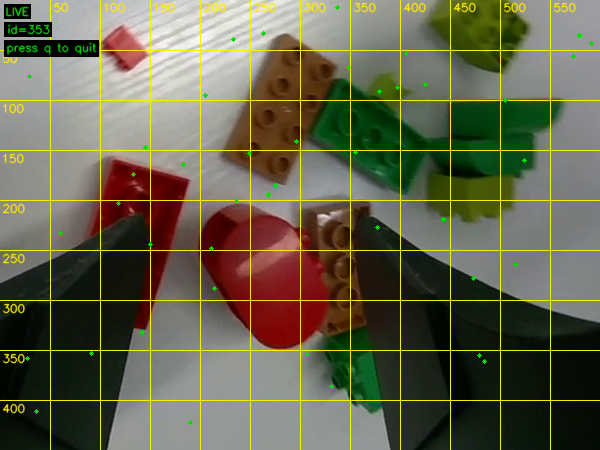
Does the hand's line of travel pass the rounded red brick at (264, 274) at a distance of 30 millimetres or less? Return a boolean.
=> false
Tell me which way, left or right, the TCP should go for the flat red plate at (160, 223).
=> left
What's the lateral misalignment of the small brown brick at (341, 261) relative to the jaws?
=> right 43 millimetres
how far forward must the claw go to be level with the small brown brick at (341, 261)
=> 42 millimetres
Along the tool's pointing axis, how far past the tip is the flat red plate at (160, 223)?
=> 32 millimetres
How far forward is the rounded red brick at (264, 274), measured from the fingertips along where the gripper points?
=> 18 millimetres
